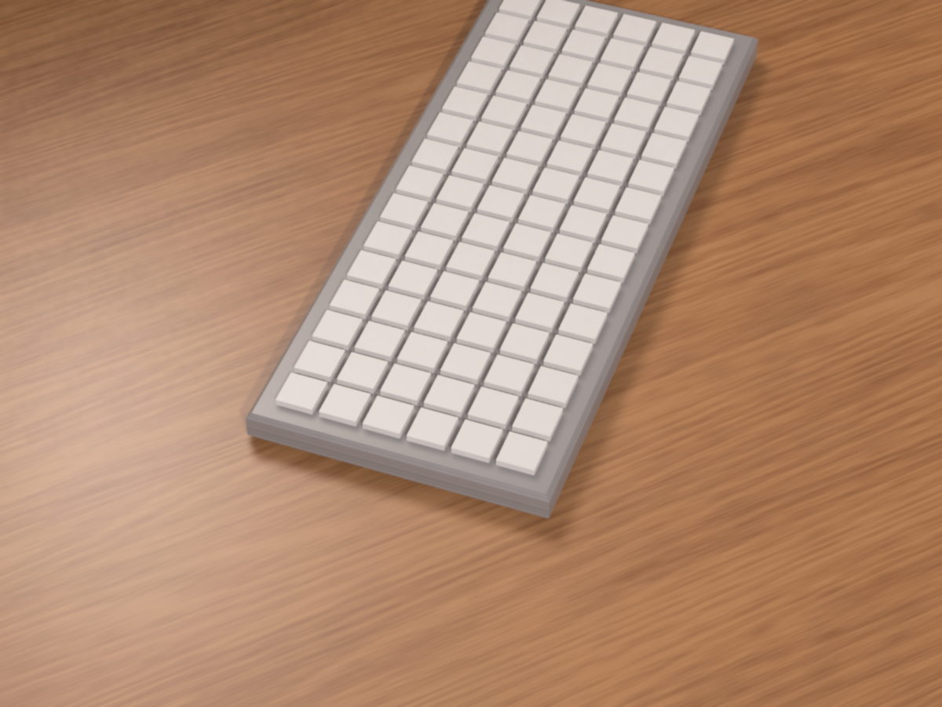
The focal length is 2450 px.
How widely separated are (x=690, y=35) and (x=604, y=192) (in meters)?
0.116

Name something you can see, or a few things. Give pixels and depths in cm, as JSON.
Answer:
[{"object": "keyboard", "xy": [509, 251], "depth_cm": 105.1}]

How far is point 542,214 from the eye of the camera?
1064 millimetres

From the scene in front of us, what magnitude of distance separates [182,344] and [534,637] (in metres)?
0.213

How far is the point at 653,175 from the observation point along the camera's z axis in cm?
108.1

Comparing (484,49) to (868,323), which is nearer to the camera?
(868,323)

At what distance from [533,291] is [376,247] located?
0.072 m

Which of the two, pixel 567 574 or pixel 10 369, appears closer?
pixel 567 574

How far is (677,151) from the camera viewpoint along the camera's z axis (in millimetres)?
1091

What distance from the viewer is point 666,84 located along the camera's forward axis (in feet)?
3.683

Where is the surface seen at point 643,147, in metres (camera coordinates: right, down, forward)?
(0.077, -0.092, 1.098)

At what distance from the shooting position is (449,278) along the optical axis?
1038 mm

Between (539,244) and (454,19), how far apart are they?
0.587ft

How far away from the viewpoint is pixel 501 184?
3.539 feet

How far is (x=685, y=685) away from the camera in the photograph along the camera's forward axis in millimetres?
913

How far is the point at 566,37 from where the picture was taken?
115.1 centimetres

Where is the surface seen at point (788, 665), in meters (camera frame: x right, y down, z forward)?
(0.119, 0.117, 0.919)

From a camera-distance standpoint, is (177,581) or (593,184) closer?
(177,581)
